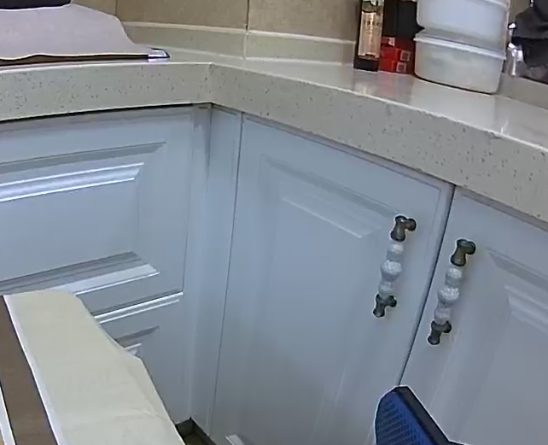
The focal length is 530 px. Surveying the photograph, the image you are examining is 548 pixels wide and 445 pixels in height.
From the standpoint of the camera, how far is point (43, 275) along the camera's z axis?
67.4 cm

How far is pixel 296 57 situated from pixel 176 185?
0.337 metres

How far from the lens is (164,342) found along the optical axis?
2.883 ft

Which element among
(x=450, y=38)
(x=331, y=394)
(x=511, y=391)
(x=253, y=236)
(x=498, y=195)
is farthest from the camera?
(x=450, y=38)

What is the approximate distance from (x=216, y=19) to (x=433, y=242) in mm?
592

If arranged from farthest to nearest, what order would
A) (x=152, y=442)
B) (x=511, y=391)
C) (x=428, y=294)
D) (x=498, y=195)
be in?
(x=428, y=294), (x=511, y=391), (x=498, y=195), (x=152, y=442)

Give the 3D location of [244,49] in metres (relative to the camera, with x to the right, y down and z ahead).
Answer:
(-0.043, -0.288, 0.849)

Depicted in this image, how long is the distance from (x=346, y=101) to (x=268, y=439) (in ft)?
1.840

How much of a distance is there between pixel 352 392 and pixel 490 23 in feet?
2.175

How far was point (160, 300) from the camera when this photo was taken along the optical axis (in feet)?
2.755

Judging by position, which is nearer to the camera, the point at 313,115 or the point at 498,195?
the point at 498,195

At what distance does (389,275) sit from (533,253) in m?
0.158

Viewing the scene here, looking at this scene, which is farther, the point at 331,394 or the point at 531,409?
the point at 331,394

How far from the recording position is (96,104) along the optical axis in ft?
2.047

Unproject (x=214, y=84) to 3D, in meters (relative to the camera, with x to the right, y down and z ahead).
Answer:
(-0.080, -0.195, 0.728)

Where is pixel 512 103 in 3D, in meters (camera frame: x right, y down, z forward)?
(0.426, -0.210, 0.848)

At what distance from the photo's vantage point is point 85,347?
1.428 feet

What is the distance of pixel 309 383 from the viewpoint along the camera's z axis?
72.2 centimetres

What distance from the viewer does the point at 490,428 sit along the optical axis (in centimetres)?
51.1

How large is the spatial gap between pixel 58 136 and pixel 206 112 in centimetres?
23.4

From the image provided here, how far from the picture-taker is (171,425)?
0.375m

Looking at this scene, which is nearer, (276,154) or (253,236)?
(276,154)

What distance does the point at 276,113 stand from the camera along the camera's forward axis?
647 millimetres
